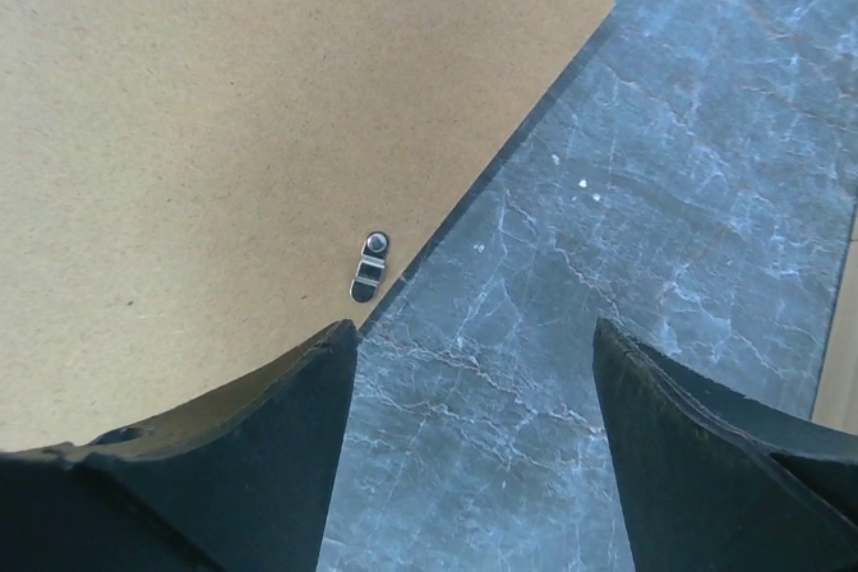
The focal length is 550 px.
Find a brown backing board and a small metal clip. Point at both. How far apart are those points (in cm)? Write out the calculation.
Brown backing board: pixel (211, 112), depth ≈ 16.9 cm
Small metal clip: pixel (377, 245), depth ≈ 17.9 cm
Difference in the image plane ≈ 6.4 cm
Depth difference = 17.9 − 16.9 = 1.0 cm
Distance = √(difference in the image plane² + depth difference²) = √(6.4² + 1.0²) = 6.5 cm
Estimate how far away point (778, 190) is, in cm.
21.9
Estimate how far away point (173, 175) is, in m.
0.168
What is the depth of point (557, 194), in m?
0.199
